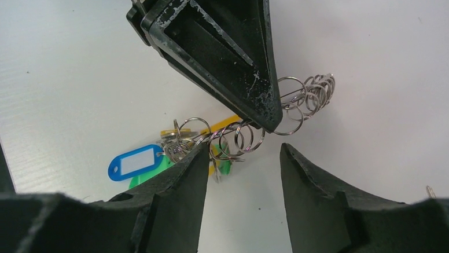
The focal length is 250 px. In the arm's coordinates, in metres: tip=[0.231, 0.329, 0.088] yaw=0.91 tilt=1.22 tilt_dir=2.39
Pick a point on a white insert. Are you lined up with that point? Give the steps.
White insert: pixel (136, 161)
Spot straight below the gripper: (222, 166)
Error right in the picture ~ -0.073 m
Error up in the picture ~ 0.001 m
Picture right, in the arm's axes = (cos(yaw), sin(yaw)) = (cos(0.91), sin(0.91)) = (0.614, 0.790)
Picture up, in the arm's axes = (-sin(yaw), cos(yaw)) = (-0.790, 0.614)
Move = error right * picture right + error up * picture up = -0.073 * (0.614, 0.790) + 0.001 * (-0.790, 0.614) = (-0.046, -0.057) m
New position = tip + move = (0.231, 0.329) + (-0.046, -0.057) = (0.185, 0.272) m
Length of the move = sqrt((-0.046)**2 + (-0.057)**2) = 0.073 m
Lined up (within 0.02 m)? 0.073 >= 0.02, so no
